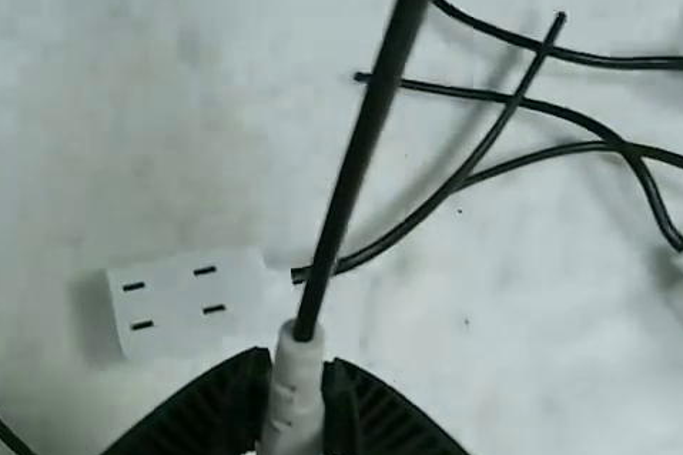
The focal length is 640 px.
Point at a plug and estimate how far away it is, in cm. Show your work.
Location: (178, 304)
Opposite edges: (114, 319), (290, 279)
Span in pixels = √((290 − 114)² + (319 − 279)²) = 180 px
Real span ≈ 6.0 cm
Distance = focal length × real span ÷ span in pixels = 640 × 6.0 ÷ 180 = 21.3 cm
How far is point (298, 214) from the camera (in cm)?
21.9
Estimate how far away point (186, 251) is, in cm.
21.7
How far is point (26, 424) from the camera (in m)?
0.208
